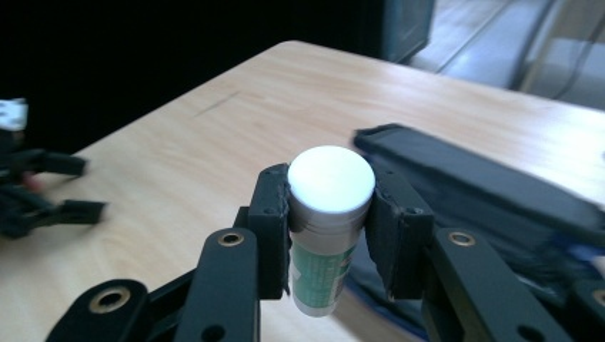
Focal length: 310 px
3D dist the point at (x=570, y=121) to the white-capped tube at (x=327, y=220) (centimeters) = 41.8
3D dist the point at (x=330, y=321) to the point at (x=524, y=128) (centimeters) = 31.6
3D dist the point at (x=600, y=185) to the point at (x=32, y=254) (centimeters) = 55.1
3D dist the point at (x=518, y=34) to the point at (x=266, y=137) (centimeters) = 209.5
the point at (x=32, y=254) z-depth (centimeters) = 30.3
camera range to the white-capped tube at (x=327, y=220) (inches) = 3.4
